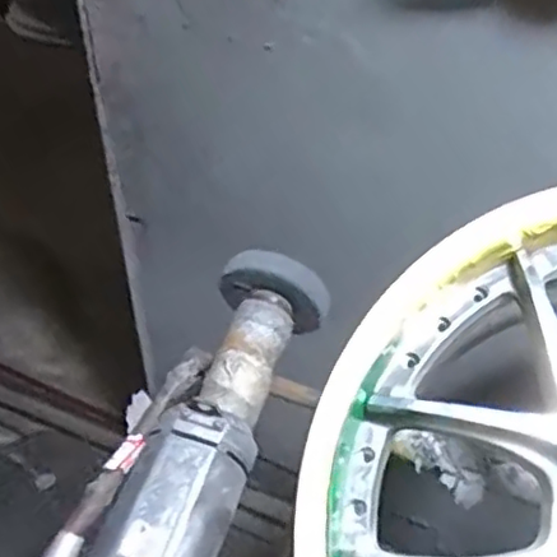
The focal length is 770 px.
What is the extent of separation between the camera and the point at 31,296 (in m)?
1.790

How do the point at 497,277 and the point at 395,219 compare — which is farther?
the point at 395,219

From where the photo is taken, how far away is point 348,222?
0.940m

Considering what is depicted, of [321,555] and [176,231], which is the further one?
[176,231]

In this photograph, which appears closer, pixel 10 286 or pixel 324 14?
pixel 324 14

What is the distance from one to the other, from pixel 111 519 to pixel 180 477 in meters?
0.063

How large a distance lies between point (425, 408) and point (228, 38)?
513 mm

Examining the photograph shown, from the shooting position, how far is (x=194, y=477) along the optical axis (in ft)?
2.090

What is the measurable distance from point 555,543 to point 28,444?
1.188m

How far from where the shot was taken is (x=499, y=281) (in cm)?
59.9

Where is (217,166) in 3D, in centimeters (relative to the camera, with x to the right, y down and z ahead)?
(-7.4, -14.0, 98.4)

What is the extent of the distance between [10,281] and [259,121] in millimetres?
1056

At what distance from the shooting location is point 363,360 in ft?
1.778

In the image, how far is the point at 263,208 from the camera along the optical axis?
978 mm

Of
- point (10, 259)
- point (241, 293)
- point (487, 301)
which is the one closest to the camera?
point (487, 301)

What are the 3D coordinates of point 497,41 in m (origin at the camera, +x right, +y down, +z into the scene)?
(0.214, -0.231, 0.735)

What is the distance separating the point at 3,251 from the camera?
5.792 feet

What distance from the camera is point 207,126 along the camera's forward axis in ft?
3.152

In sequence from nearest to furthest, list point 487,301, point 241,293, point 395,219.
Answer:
point 487,301, point 241,293, point 395,219

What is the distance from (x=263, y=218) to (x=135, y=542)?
0.477m

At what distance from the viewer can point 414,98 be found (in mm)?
826

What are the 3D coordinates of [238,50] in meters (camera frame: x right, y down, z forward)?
(-0.042, -0.254, 0.875)

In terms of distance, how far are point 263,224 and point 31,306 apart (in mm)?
967
